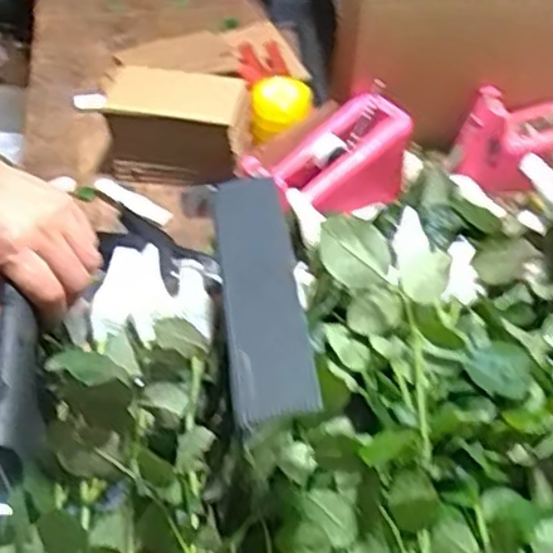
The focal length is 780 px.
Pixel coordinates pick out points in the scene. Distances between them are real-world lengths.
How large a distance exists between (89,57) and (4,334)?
65.6 centimetres

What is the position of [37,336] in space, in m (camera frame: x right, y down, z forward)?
(-0.169, 0.042, 0.543)

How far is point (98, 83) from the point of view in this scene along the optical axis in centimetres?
102.3

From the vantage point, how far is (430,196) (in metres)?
0.841

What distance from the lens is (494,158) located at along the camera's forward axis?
2.819 feet

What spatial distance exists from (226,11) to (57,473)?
0.826m

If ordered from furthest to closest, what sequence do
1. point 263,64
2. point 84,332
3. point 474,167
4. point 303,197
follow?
point 263,64
point 474,167
point 303,197
point 84,332

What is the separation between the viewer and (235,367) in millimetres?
508

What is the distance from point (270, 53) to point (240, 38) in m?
0.056

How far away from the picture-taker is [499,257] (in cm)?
74.0

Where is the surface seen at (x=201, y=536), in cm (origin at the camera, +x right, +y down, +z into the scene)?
(-4.7, 16.3, 48.1)

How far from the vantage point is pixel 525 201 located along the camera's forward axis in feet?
2.806

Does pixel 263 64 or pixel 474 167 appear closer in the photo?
pixel 474 167

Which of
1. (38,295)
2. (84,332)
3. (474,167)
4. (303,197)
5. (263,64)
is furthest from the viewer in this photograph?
(263,64)

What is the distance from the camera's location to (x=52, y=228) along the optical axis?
22.10 inches

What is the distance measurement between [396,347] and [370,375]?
0.035m

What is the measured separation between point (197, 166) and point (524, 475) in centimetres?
47.4

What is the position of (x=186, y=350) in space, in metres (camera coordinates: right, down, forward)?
(-0.067, 0.055, 0.573)

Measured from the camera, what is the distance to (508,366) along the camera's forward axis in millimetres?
636

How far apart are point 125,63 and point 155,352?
0.585 meters

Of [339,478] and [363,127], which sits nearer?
[339,478]

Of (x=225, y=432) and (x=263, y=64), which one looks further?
(x=263, y=64)

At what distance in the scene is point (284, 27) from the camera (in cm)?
111.9
